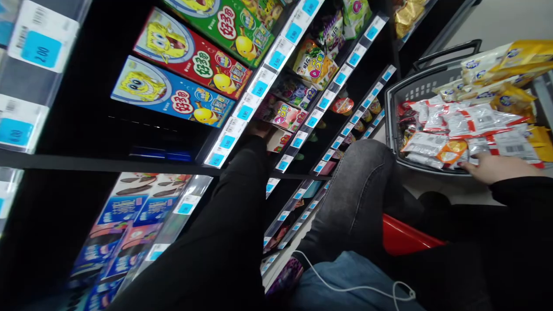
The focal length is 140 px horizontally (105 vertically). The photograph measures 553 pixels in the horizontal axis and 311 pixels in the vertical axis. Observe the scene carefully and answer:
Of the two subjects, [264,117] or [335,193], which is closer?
[335,193]

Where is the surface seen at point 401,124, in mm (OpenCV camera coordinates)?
(549, -181, 503)

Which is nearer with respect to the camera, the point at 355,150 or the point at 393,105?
the point at 355,150

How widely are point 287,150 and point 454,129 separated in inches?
20.34

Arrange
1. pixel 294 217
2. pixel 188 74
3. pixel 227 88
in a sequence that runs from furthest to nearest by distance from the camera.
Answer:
pixel 294 217, pixel 227 88, pixel 188 74

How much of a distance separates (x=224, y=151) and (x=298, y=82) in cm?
37.5

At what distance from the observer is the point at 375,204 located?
0.28 metres

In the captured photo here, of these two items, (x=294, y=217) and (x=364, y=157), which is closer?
(x=364, y=157)

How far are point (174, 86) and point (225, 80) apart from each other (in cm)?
8.7

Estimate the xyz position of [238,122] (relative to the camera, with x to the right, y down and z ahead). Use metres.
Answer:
(-0.084, -0.104, 0.371)

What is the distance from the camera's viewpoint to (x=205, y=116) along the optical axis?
34.9cm

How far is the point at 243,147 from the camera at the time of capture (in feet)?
1.50

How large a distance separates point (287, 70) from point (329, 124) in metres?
0.34

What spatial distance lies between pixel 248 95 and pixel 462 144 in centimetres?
58.7

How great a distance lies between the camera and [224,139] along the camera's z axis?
38.9 centimetres

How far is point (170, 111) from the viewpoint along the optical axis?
324mm

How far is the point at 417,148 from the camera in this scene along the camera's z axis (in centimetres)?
33.3

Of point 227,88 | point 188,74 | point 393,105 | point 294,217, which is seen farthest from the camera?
point 294,217

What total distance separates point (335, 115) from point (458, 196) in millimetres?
776

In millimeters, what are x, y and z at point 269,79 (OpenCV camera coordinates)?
(-14, -230, 333)

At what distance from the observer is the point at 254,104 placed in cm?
35.5

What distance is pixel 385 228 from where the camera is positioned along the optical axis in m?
0.31

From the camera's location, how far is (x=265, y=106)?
0.48m
